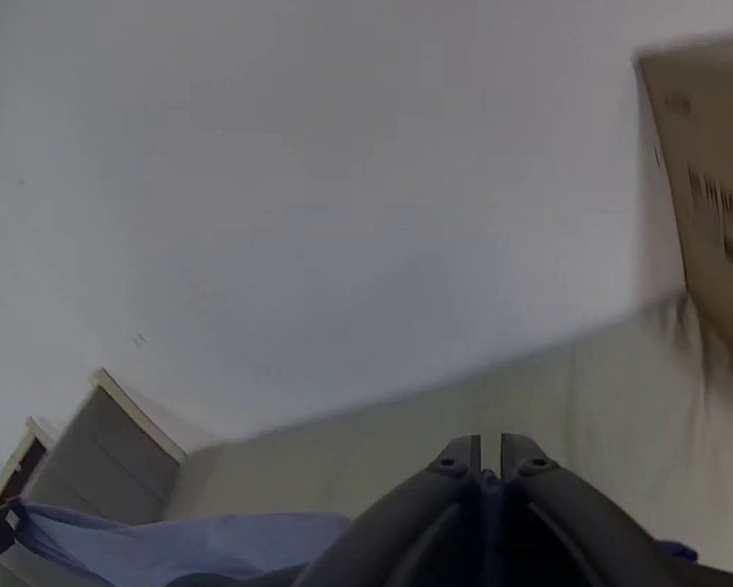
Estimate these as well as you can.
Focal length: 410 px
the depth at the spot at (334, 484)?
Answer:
About 0.787 m
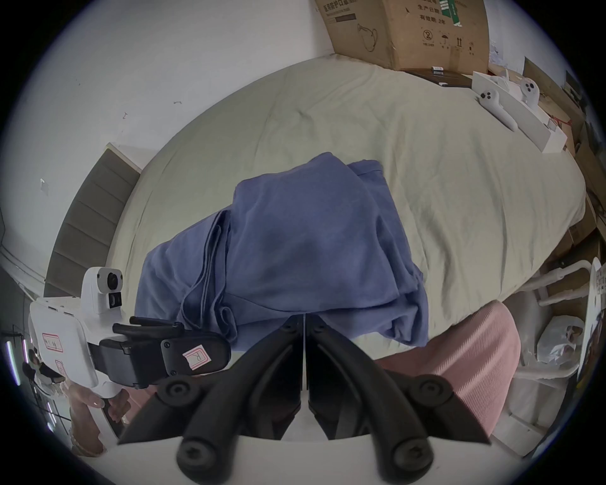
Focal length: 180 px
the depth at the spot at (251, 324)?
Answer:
About 0.162 m
